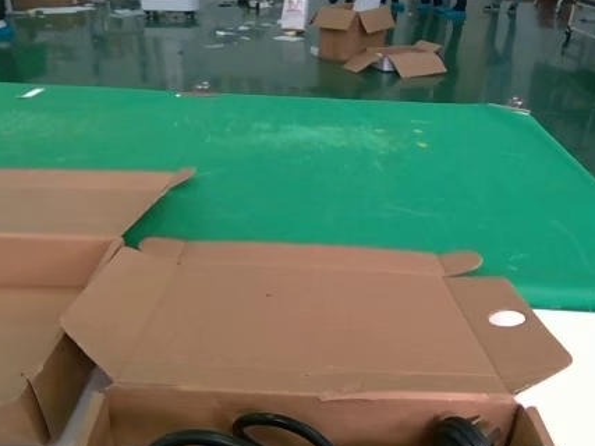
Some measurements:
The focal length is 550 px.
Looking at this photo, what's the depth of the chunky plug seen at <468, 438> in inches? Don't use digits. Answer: eleven inches
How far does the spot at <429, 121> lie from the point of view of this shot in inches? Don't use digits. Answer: thirty-three inches
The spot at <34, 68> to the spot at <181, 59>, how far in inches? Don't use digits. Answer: thirty-eight inches
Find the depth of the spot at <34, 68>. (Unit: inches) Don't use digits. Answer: one hundred forty inches
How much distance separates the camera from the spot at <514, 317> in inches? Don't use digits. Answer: fifteen inches
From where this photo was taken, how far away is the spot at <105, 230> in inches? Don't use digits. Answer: nineteen inches
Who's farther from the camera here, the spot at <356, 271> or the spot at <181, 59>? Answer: the spot at <181, 59>
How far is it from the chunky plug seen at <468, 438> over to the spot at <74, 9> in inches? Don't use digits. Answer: two hundred forty-six inches
